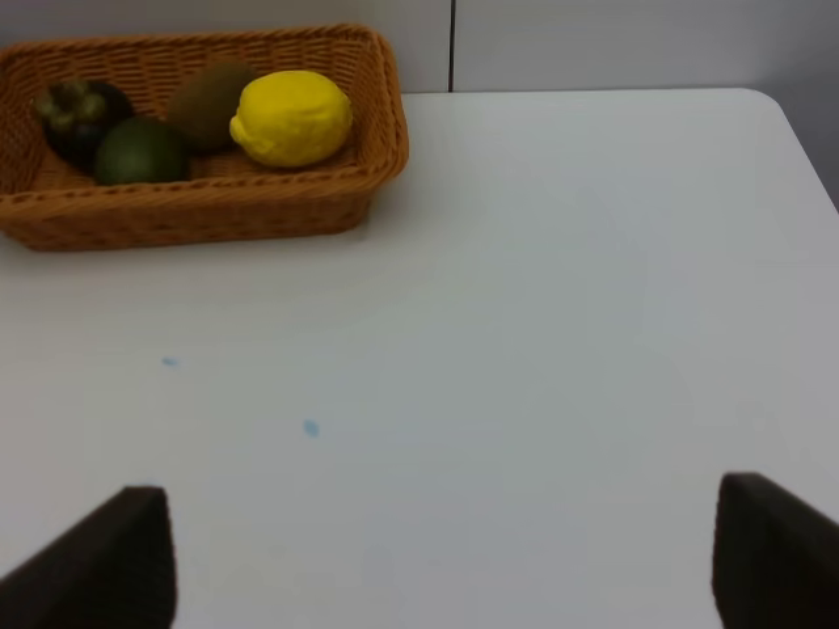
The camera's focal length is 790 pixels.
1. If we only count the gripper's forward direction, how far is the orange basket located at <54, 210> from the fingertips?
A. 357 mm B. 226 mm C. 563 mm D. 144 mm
A
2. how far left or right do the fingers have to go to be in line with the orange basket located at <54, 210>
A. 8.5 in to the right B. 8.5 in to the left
B
